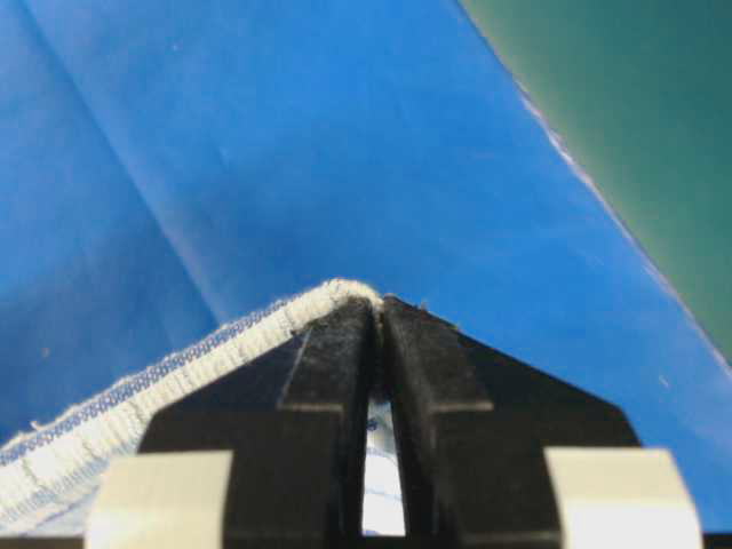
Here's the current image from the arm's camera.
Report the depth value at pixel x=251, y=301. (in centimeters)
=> Approximately 31.6 cm.
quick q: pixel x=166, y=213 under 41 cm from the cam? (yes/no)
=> yes
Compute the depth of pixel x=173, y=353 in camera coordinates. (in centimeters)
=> Maybe 30.7 cm.
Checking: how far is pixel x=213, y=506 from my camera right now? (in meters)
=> Close to 0.076 m.
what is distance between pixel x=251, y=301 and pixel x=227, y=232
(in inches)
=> ~1.3 in
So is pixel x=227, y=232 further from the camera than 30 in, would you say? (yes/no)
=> no
